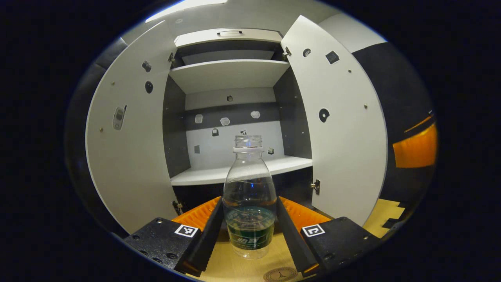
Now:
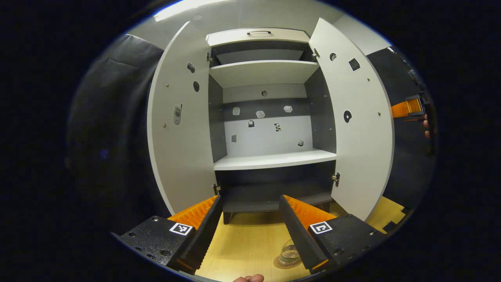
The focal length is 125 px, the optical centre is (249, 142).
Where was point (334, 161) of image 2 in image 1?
[310, 167]
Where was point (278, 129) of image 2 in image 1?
[245, 137]
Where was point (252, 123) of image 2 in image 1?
[216, 132]
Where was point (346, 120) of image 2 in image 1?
[323, 120]
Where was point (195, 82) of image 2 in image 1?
[148, 82]
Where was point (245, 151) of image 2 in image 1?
[210, 163]
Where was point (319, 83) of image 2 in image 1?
[289, 85]
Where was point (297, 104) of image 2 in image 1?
[265, 109]
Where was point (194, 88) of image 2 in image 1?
[146, 89]
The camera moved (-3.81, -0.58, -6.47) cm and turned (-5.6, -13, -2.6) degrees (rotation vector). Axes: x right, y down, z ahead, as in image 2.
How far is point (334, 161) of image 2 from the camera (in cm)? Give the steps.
Match in image 1: (310, 167)
Lens distortion: too large to triangulate
Depth ~ 39.3 cm
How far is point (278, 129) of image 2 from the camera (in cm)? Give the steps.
Match in image 1: (245, 137)
Lens distortion: small
Without the rotation = (245, 137) rotated by (5.6, 13, 2.6) degrees = (274, 125)
Shift in x = 274 - 278 = -4 px, too small to triangulate
Depth ~ 66.0 cm
